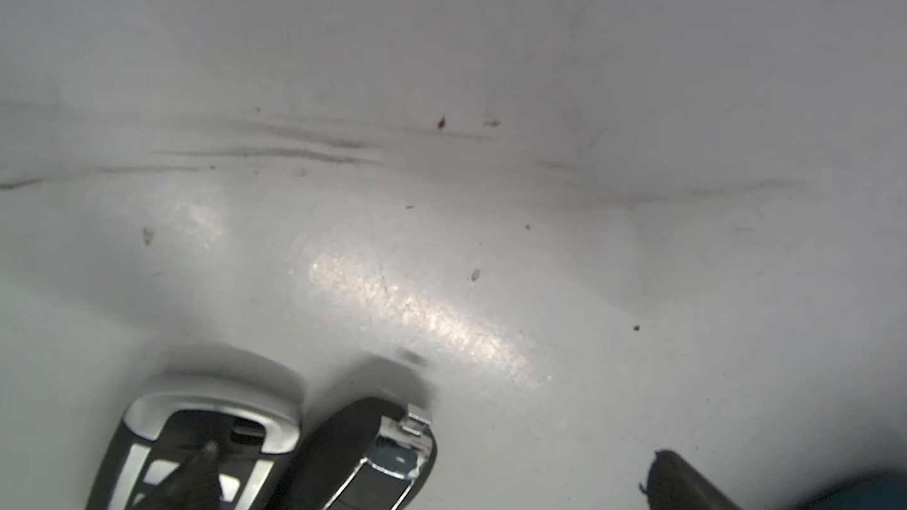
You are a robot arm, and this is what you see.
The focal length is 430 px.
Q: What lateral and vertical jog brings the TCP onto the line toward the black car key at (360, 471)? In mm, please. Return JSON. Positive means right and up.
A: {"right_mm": -15, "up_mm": -11}
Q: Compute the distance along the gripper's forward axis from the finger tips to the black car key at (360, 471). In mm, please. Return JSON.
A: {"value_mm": 7}
